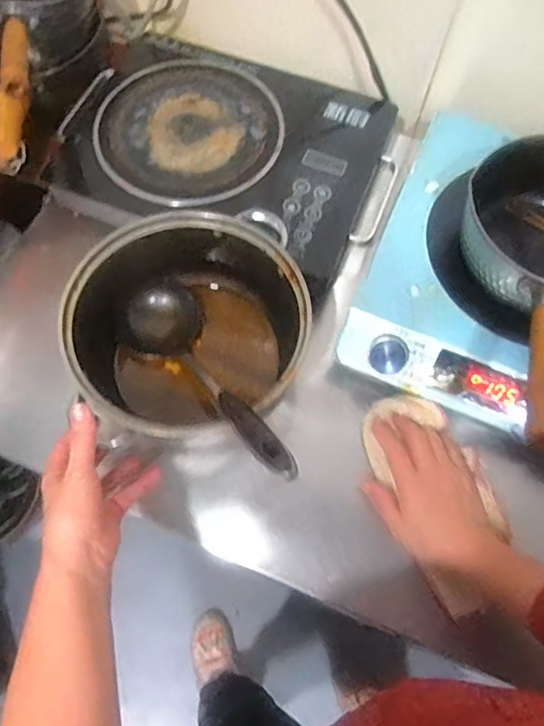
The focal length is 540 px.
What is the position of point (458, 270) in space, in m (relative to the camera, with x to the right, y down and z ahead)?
(0.199, -0.099, 0.582)

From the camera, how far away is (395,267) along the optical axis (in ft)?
1.948

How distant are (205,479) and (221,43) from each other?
23.07 inches

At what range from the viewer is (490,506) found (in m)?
0.533

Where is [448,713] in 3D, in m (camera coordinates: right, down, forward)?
(0.104, 0.206, 0.320)

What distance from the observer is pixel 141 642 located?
117.5cm

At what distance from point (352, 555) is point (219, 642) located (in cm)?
75.4

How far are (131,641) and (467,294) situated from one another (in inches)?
40.52

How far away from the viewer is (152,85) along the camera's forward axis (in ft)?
2.223

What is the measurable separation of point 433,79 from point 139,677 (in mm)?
1226

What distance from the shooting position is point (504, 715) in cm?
29.4

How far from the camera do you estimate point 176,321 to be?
601 mm

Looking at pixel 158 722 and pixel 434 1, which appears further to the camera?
pixel 158 722

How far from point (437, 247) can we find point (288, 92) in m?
0.283

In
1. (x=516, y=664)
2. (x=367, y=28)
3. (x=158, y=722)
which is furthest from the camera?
(x=158, y=722)

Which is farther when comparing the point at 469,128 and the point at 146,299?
the point at 469,128

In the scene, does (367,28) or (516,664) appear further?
(367,28)

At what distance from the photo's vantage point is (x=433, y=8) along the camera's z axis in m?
0.624

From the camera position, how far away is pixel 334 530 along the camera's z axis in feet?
1.831

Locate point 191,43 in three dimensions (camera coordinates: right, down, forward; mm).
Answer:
(-107, -422, 720)

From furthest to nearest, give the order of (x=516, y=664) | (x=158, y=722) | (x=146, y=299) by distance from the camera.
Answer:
(x=158, y=722) → (x=146, y=299) → (x=516, y=664)

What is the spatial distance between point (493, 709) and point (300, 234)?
1.517 ft

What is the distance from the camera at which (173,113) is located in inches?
26.02
